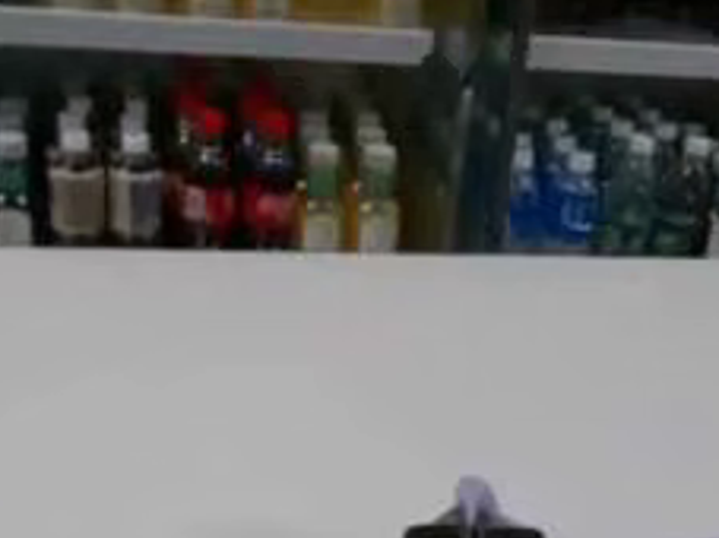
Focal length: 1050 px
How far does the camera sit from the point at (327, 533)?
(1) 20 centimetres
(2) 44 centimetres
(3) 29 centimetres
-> 3
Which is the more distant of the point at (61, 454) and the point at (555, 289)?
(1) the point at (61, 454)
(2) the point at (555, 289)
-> 2
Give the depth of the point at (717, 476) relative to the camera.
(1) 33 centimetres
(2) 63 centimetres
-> 1
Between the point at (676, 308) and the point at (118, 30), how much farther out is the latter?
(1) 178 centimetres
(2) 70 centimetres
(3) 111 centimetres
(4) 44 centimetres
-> 2
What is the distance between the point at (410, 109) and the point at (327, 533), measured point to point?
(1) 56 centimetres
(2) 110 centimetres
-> 2
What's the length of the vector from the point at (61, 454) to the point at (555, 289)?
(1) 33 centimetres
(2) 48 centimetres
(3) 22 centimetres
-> 3
